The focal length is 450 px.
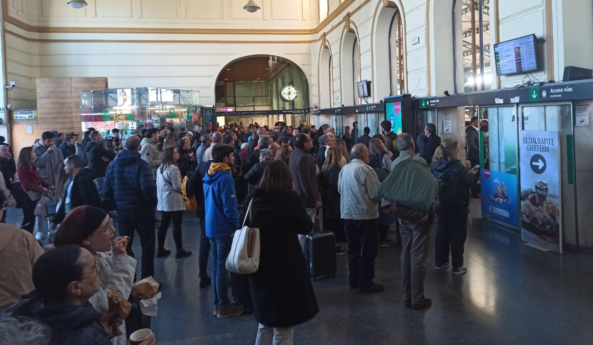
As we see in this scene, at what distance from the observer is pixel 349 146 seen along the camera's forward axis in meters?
13.5

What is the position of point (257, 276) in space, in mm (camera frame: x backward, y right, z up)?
(-2963, -259, -680)

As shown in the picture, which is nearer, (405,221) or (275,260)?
(275,260)

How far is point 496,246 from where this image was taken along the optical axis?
638 centimetres

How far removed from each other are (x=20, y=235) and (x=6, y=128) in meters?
16.4

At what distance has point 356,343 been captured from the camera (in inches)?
149

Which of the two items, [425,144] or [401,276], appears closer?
[401,276]

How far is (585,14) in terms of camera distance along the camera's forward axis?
6152 mm

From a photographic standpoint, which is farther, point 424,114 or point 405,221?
point 424,114

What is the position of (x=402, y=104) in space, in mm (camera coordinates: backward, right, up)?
(-10664, 2498, 1596)

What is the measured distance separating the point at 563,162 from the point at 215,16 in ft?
58.8

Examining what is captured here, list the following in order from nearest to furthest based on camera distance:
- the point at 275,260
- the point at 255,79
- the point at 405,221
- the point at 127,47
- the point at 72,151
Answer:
the point at 275,260
the point at 405,221
the point at 72,151
the point at 127,47
the point at 255,79

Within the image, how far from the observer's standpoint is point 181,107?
567 inches

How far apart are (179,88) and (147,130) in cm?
1293

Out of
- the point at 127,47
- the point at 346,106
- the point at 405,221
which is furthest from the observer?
the point at 127,47

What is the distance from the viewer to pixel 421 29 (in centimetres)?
1052

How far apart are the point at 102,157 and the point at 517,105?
6656 mm

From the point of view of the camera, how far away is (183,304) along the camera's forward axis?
15.6 feet

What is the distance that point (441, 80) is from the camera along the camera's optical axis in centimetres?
1010

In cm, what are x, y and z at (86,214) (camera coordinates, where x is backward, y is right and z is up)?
(-232, -108, -22)

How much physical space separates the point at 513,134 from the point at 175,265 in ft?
17.8

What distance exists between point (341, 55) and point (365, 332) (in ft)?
47.9

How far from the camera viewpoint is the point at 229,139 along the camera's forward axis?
6.39 meters
